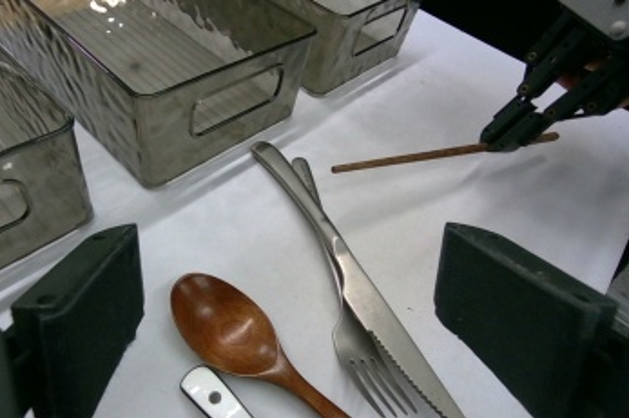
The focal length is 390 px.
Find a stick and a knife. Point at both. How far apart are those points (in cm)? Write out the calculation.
Stick: pixel (474, 149), depth ≈ 31.4 cm
Knife: pixel (399, 350), depth ≈ 20.8 cm
Difference in the image plane ≈ 15.9 cm
Depth difference = 31.4 - 20.8 = 10.6 cm
Distance = √(difference in the image plane² + depth difference²) = √(15.9² + 10.6²) = 19.1 cm
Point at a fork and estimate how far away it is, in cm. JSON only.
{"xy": [356, 351], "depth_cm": 21.6}
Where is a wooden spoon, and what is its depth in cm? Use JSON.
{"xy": [223, 323], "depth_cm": 20.1}
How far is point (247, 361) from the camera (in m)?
0.196
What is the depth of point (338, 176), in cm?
30.5
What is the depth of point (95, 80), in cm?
23.6
